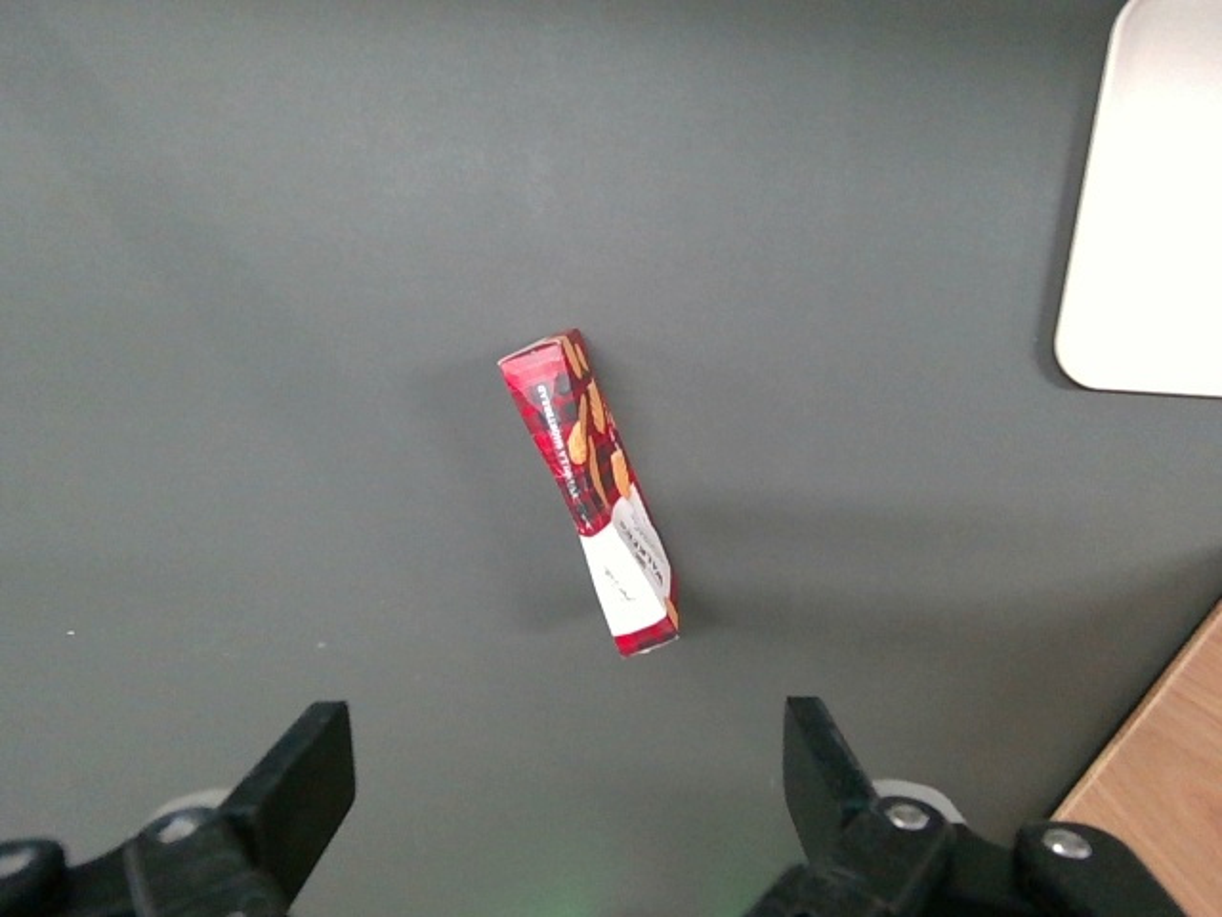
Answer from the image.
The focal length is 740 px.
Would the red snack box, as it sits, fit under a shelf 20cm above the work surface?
Yes.
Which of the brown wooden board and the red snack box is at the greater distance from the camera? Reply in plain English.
The brown wooden board is further.
